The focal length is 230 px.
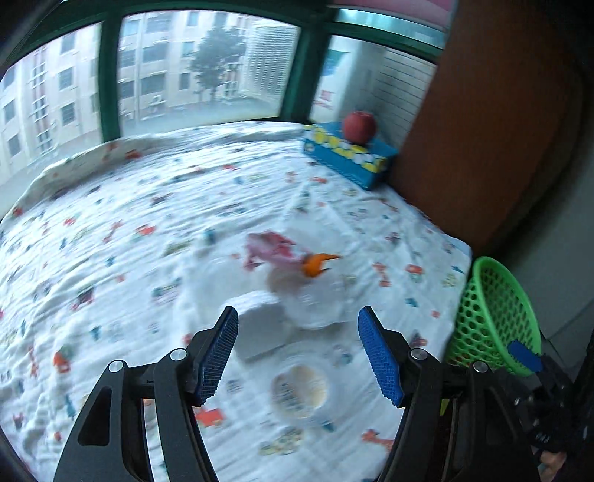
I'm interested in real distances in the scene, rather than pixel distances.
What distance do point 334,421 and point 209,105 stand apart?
766mm

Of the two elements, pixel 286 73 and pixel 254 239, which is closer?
pixel 254 239

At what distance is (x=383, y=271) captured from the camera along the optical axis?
0.35 m

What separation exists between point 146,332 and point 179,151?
18.24 inches

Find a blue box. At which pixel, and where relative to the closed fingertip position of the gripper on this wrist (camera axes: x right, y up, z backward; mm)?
(349,155), offset (122, 259, -356)

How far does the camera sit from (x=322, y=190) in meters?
0.47

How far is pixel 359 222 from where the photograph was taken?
0.42 meters

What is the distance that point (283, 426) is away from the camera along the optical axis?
17.7 centimetres

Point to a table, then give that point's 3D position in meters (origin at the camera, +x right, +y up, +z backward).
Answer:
(111,208), at (-0.347, 0.083, -0.319)

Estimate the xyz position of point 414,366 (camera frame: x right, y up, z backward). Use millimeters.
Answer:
(44, -42, -69)

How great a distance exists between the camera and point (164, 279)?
0.26 metres

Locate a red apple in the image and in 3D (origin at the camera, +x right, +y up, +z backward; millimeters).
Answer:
(359, 127), at (144, 286, -454)

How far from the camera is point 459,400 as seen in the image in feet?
0.18

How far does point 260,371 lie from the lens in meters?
0.22

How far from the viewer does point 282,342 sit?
23.5cm

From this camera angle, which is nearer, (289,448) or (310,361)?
(289,448)

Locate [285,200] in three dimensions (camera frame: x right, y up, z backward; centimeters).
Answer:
(-2.0, 9.8, -42.3)

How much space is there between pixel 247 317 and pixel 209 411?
0.11 m

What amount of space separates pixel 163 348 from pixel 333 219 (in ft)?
1.11
